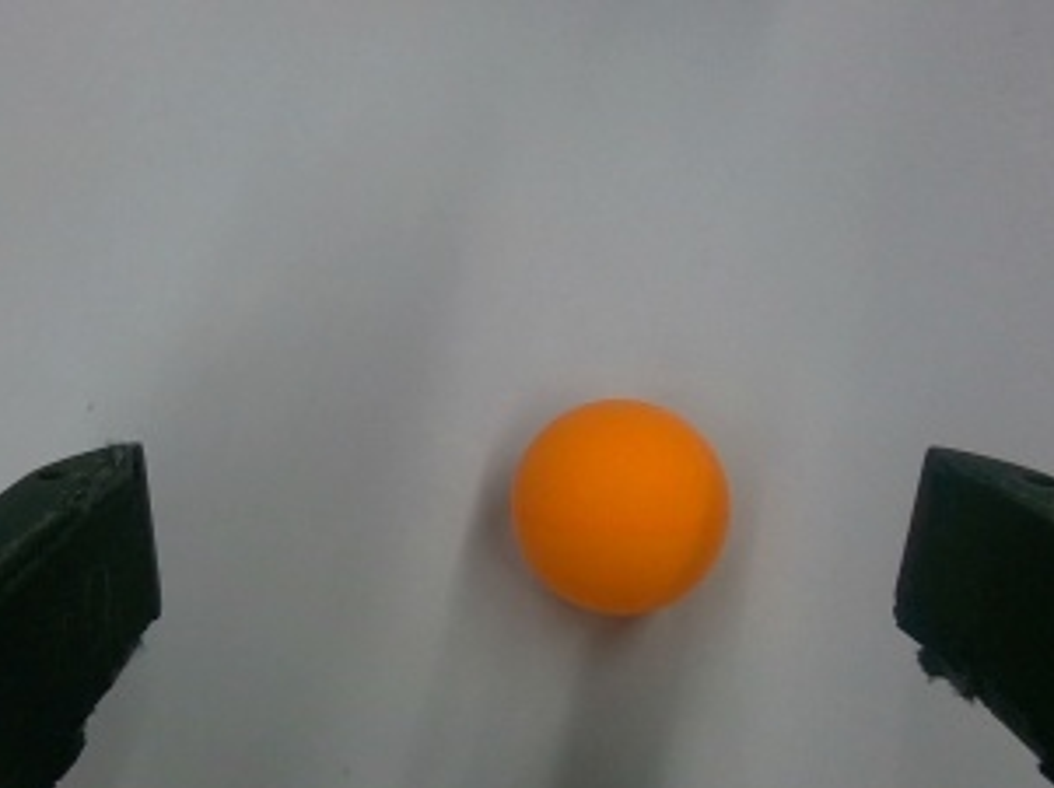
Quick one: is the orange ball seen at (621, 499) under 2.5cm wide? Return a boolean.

false

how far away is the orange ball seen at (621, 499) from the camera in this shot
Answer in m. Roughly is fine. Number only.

0.13

